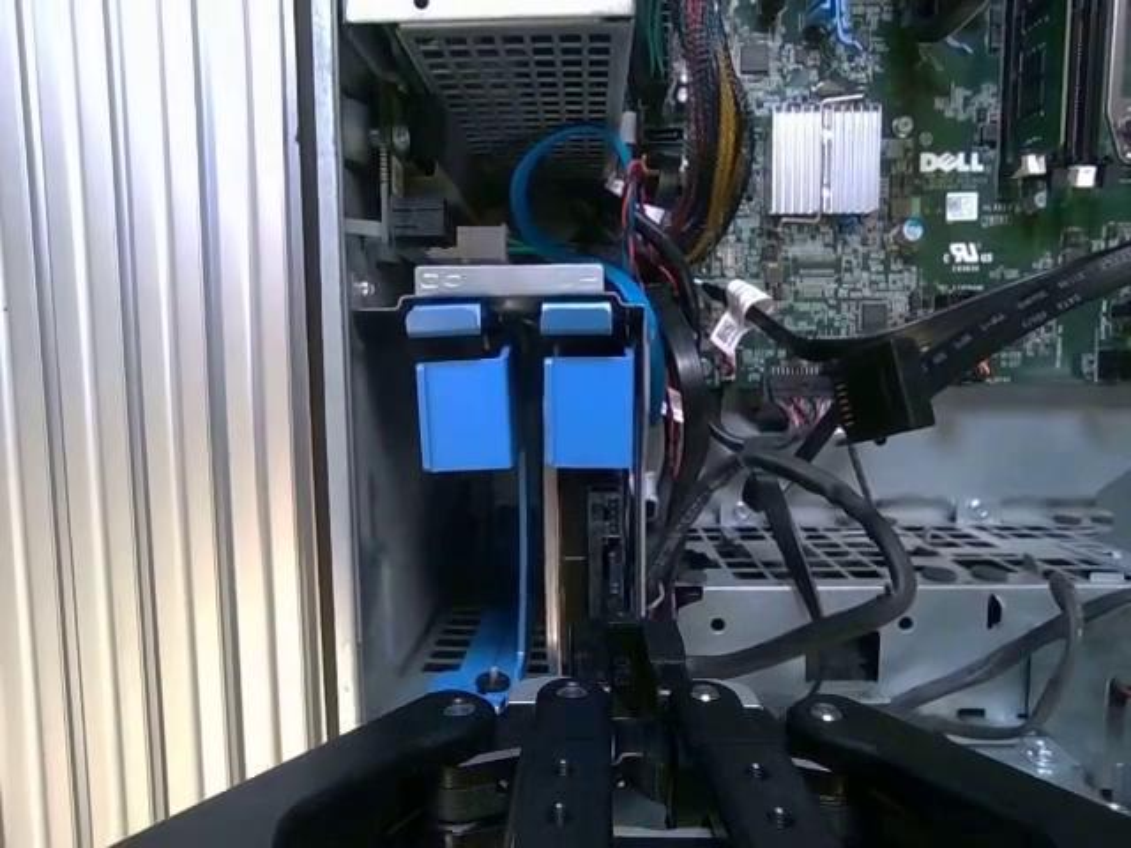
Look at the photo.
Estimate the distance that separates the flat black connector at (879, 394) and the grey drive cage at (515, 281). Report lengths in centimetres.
Around 8.6 cm.

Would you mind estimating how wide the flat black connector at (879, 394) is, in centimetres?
It measures about 1.4 cm.

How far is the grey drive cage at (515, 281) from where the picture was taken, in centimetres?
Approximately 16.1 cm.

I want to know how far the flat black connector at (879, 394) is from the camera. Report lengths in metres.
Looks like 0.105 m.

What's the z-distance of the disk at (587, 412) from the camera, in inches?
Close to 6.4 in.

